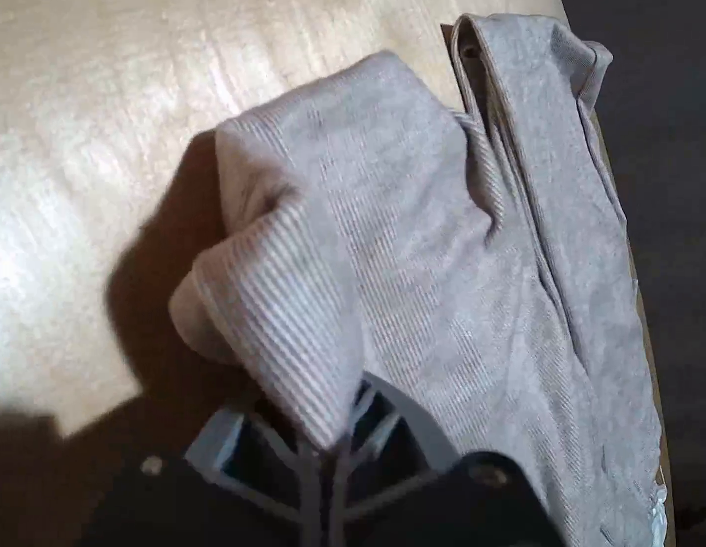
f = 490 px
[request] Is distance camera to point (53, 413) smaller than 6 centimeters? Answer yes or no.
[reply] no
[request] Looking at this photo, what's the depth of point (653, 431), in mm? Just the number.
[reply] 466
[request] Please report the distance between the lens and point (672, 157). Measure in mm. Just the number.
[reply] 955
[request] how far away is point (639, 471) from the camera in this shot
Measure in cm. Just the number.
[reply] 41.1
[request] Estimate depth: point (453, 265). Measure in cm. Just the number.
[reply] 18.2
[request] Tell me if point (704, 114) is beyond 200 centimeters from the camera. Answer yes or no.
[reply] no
